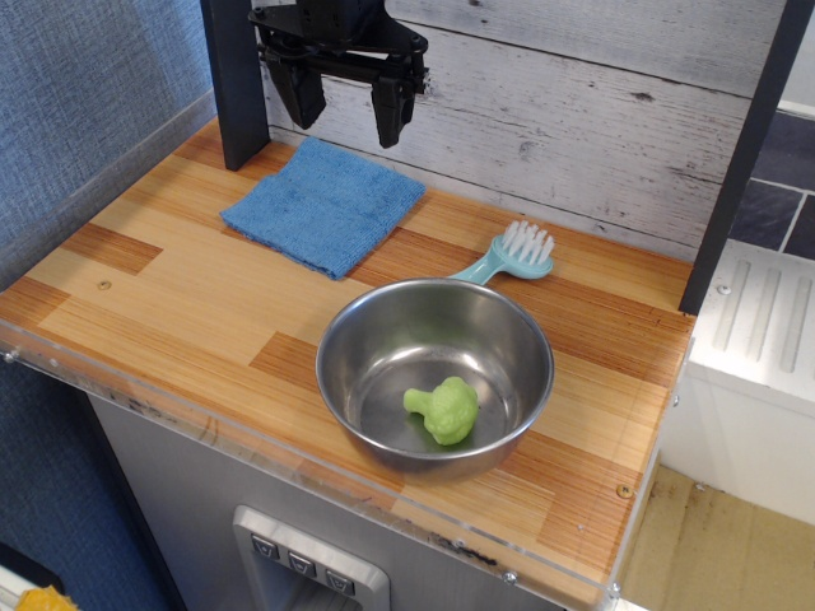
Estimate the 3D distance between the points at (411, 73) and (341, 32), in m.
0.04
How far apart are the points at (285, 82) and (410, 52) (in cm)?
8.4
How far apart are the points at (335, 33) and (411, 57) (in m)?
0.04
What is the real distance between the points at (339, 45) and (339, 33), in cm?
0.7
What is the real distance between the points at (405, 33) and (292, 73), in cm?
7.3
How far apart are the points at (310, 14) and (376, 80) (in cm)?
4.7
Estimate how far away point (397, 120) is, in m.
0.42
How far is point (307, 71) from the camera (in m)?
0.45
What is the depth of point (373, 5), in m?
0.41
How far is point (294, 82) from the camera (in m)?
0.44
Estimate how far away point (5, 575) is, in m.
0.27
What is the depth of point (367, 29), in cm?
40.4
